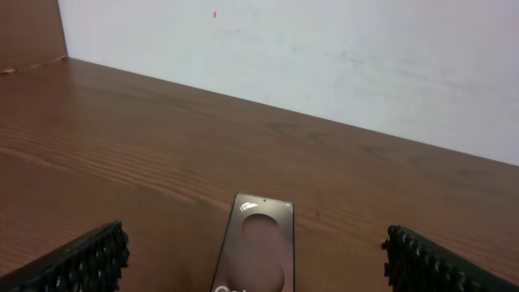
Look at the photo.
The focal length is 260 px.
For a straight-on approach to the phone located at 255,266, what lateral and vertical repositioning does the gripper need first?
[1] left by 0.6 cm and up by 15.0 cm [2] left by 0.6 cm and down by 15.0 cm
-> [2] left by 0.6 cm and down by 15.0 cm
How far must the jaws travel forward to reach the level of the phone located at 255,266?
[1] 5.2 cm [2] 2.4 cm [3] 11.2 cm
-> [3] 11.2 cm
